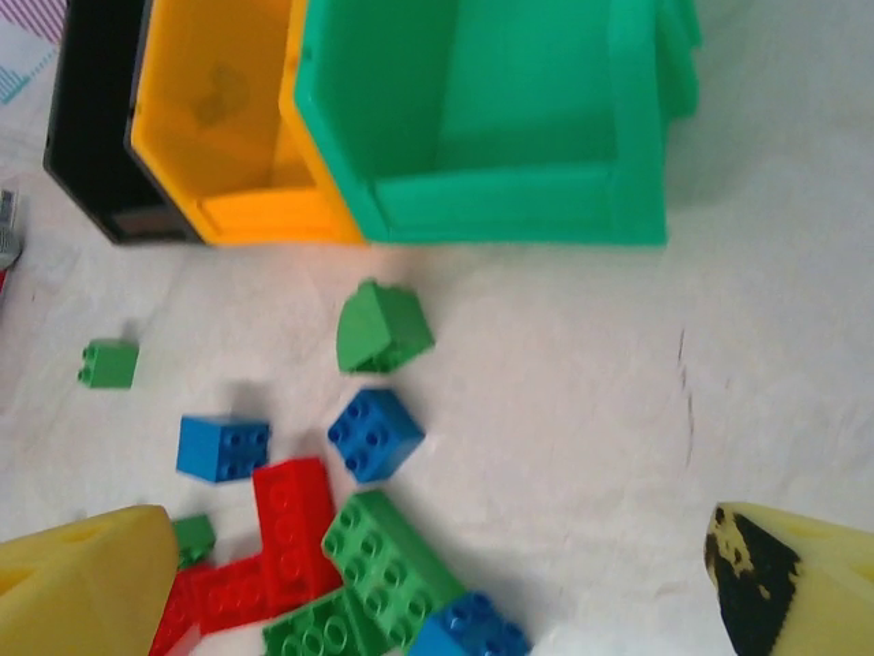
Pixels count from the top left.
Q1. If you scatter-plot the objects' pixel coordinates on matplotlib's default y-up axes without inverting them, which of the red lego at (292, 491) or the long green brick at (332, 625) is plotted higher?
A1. the long green brick

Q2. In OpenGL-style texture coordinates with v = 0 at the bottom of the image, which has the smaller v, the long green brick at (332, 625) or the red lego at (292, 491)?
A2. the long green brick

